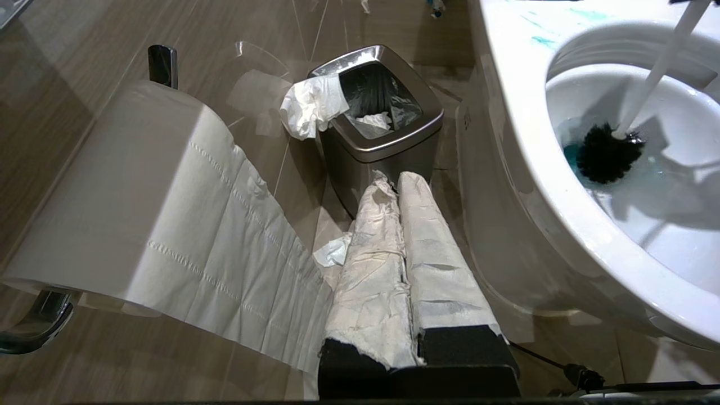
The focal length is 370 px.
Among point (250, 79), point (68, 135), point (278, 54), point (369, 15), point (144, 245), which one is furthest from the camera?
point (369, 15)

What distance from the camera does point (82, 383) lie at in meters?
0.243

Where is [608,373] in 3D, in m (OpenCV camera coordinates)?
(0.475, 0.320, 0.700)

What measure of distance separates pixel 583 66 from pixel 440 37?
0.643 m

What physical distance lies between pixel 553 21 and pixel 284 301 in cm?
51.1

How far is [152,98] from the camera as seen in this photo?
18.3cm

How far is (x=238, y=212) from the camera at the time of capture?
0.761 ft

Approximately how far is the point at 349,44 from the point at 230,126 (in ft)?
2.525

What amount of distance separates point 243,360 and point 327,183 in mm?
490

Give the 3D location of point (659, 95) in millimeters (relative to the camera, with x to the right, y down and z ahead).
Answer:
(446, -166, 546)

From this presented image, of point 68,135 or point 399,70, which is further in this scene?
point 399,70

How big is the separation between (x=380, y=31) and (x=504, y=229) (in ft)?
2.286

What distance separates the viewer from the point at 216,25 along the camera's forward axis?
37.2 cm

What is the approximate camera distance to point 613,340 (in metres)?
0.733

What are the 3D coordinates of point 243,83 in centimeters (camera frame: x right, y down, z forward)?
(-14.1, -14.8, 44.1)

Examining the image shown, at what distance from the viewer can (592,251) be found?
0.347 m

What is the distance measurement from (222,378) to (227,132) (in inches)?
13.59

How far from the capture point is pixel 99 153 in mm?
165

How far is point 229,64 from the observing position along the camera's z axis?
0.403m

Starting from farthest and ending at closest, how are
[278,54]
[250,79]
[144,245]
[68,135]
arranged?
[278,54], [250,79], [68,135], [144,245]

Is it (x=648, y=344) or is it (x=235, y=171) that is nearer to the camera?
(x=235, y=171)

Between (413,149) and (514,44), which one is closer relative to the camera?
(514,44)

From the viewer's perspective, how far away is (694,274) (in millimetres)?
450
